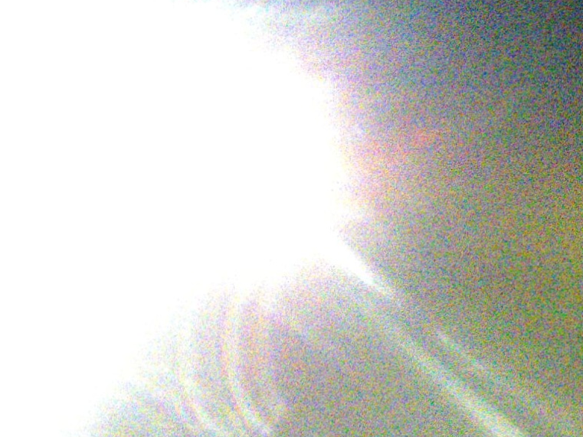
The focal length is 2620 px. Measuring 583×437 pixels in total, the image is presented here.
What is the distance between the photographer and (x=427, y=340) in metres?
18.4

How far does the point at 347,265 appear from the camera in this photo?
27.5 m

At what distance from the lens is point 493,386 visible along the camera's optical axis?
1568 centimetres

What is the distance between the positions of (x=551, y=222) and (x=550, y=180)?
375cm

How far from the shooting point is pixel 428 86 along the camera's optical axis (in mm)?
62202

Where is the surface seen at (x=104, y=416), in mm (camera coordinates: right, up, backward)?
(-957, -1008, -13448)

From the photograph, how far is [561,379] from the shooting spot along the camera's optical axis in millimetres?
14443

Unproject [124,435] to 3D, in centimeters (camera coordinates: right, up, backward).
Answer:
(-79, -103, -1251)

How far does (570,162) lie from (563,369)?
55.5ft

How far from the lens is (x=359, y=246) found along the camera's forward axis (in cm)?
2792

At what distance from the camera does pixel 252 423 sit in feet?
42.8

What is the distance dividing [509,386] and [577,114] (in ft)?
75.1

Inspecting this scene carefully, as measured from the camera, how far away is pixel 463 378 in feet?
51.0

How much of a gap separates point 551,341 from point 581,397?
89.8 inches

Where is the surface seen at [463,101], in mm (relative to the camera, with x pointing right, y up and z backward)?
(4008, 2725, -61412)

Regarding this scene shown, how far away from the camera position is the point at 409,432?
13029 millimetres

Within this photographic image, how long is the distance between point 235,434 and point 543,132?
25495 mm
